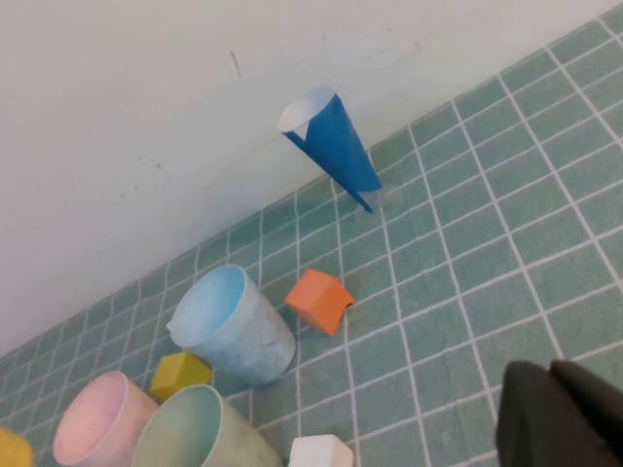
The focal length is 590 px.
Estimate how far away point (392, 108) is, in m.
0.595
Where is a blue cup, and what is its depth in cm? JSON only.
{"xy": [316, 124], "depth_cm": 45.9}
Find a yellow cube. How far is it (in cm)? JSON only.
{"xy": [180, 370], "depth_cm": 49.4}
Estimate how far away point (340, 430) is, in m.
0.416
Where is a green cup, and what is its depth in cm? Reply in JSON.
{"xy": [196, 430], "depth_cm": 41.2}
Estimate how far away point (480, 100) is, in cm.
56.0
